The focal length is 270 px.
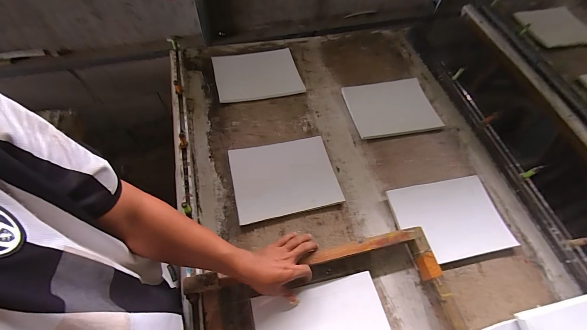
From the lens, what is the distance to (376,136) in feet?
2.619

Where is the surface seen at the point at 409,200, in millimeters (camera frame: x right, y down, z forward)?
(296, 92, 705)

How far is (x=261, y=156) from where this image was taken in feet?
2.441

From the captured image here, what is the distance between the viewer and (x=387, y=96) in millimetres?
864

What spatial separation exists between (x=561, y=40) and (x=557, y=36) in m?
0.022

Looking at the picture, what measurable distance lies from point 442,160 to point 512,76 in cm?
76.8

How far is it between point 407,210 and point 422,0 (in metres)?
1.080

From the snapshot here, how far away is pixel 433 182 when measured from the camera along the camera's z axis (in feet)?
2.384

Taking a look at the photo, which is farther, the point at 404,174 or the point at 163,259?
the point at 404,174

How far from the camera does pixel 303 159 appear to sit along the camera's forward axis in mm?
749

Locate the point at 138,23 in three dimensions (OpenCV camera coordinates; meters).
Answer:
(-0.609, -0.555, 1.062)

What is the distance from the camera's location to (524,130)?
4.103ft

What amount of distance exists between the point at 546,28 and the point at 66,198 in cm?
159.4

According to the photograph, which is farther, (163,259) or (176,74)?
(176,74)

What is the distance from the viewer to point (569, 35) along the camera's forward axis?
3.578 ft

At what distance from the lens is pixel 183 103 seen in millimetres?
783

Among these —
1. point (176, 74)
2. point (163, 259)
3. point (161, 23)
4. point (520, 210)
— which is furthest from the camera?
point (161, 23)

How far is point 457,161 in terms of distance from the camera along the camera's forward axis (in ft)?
2.576

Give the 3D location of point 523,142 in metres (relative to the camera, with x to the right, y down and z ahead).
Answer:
(1.046, -0.104, 1.270)

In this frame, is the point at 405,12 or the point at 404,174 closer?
the point at 404,174

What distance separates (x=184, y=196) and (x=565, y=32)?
1.512 meters

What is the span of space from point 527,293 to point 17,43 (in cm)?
175.3

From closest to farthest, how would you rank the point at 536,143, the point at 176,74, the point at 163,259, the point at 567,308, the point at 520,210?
the point at 163,259
the point at 567,308
the point at 520,210
the point at 176,74
the point at 536,143
